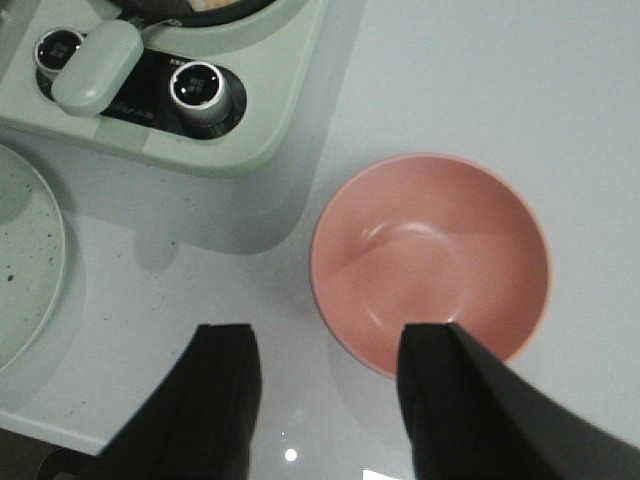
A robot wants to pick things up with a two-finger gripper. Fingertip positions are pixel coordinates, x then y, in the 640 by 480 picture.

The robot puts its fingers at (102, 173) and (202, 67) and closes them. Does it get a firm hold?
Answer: No

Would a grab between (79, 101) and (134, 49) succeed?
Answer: No

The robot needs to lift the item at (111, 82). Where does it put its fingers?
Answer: [[60, 137], [164, 37]]

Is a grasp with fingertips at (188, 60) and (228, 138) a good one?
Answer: Yes

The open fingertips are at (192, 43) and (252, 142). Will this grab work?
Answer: Yes

